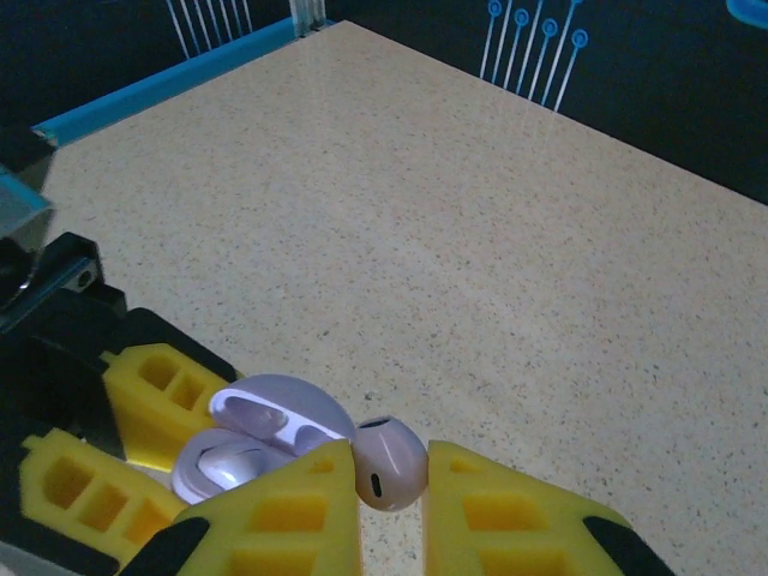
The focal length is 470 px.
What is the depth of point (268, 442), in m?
0.139
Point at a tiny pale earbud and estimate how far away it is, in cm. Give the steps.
Pixel: (388, 450)
Edge pixels: (389, 417), (389, 510)
Size in the image = 510 - 417 = 93 px
True size ≈ 1.7 cm
Depth = focal length × true size / size in the image = 470 × 1.7 / 93 = 8.6 cm
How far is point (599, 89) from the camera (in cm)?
52.1
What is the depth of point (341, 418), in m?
0.139
